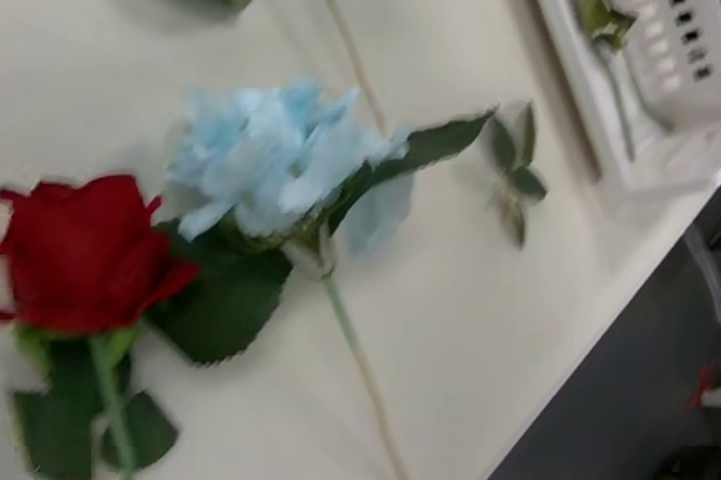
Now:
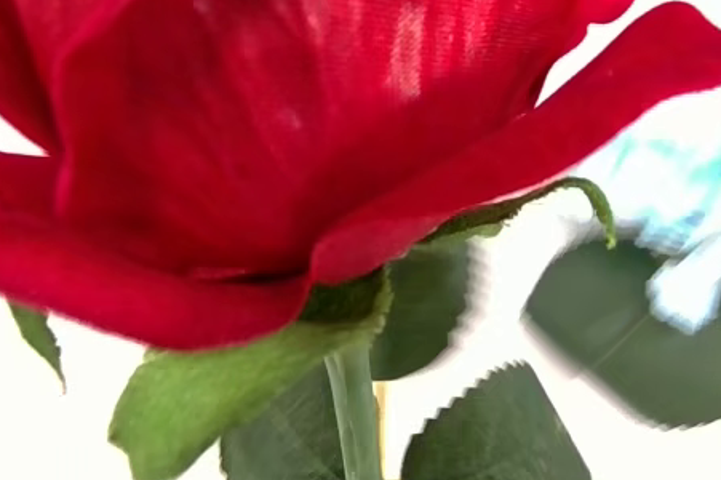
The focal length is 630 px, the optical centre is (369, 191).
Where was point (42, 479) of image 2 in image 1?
out of view
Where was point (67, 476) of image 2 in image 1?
out of view
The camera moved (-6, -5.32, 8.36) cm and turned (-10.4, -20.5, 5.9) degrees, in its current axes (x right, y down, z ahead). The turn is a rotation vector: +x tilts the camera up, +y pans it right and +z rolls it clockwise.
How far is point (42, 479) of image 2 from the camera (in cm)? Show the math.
Match in image 1: out of view, so can't triangulate
Depth by eye ~ 19.5 cm
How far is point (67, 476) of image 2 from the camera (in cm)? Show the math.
Match in image 1: out of view, so can't triangulate
Depth by eye ~ 19.7 cm
